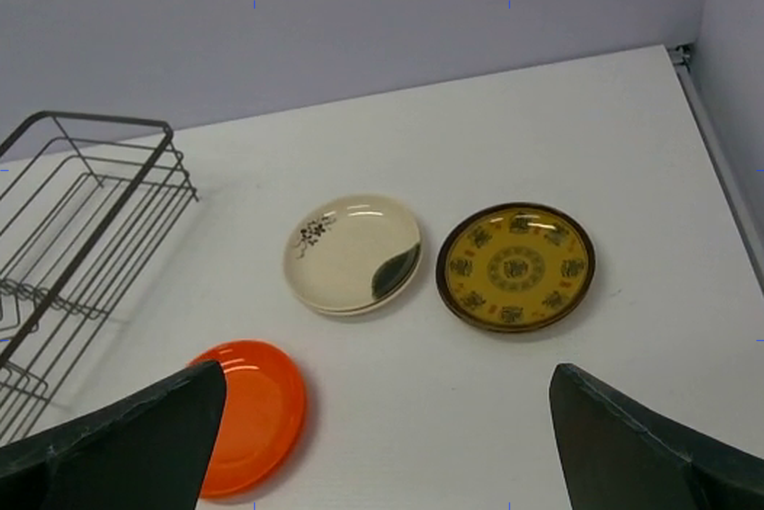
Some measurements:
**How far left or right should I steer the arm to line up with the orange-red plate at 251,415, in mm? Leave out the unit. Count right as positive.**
-140

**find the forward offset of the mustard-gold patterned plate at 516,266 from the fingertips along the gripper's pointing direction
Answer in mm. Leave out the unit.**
306

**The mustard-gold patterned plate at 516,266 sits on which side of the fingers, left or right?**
right

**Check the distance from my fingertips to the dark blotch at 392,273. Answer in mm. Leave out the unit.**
436

